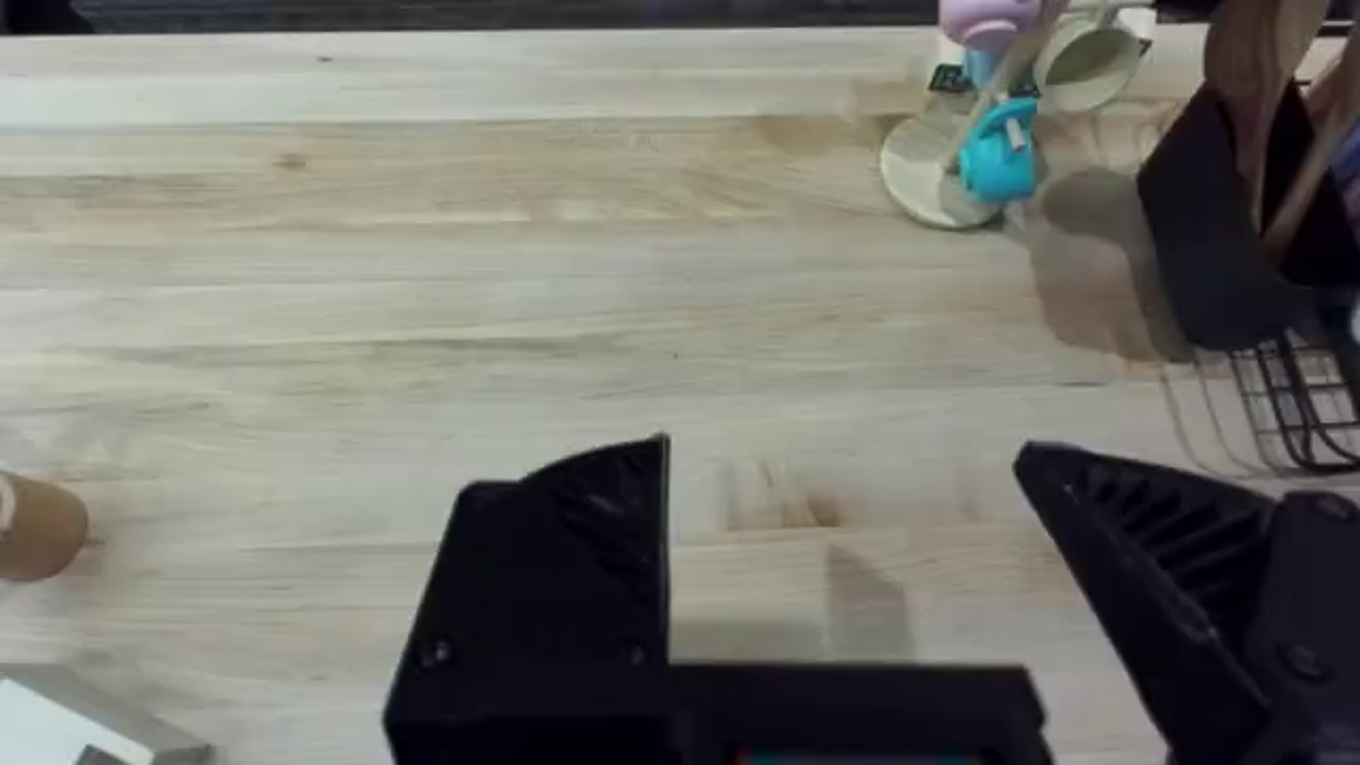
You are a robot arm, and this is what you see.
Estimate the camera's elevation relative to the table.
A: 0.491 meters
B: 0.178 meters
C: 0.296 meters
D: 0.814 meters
A
